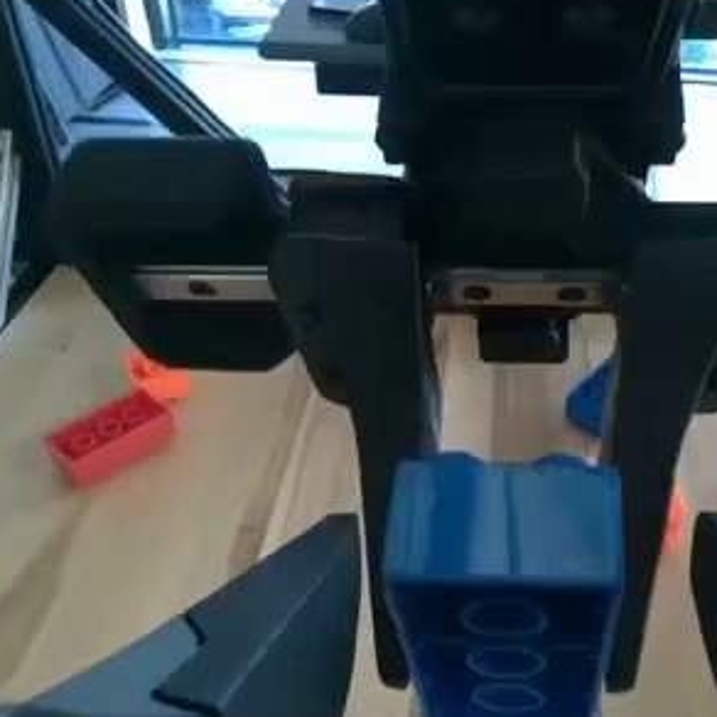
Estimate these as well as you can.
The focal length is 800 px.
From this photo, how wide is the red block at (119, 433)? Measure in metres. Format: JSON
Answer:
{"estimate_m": 0.04}
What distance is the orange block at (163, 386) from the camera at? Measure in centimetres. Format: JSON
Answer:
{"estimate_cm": 49}
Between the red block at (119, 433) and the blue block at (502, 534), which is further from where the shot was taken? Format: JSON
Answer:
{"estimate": "red block"}
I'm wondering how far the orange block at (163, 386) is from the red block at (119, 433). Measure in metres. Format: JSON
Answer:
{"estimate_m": 0.05}
